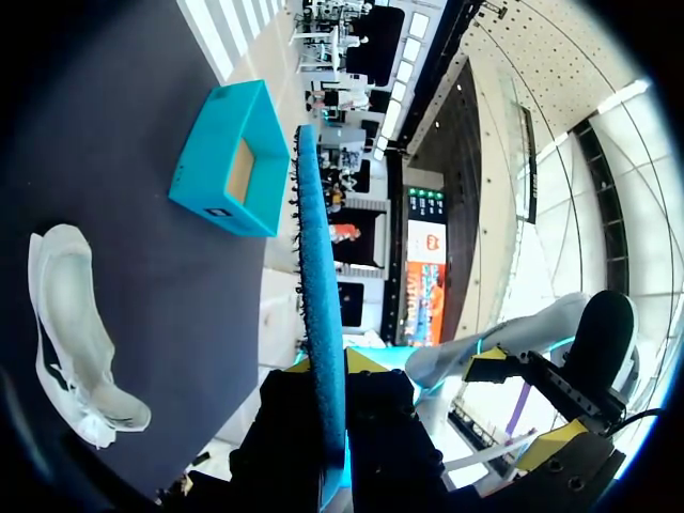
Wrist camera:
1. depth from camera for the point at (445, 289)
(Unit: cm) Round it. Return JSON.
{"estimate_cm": 675}
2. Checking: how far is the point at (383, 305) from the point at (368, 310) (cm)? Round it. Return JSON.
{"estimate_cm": 55}
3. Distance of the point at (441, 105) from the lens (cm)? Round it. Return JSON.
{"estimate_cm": 620}
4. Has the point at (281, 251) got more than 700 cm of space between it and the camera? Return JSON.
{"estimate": false}
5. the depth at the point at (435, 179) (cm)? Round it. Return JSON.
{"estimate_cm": 725}
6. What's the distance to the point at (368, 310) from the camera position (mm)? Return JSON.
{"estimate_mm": 7651}
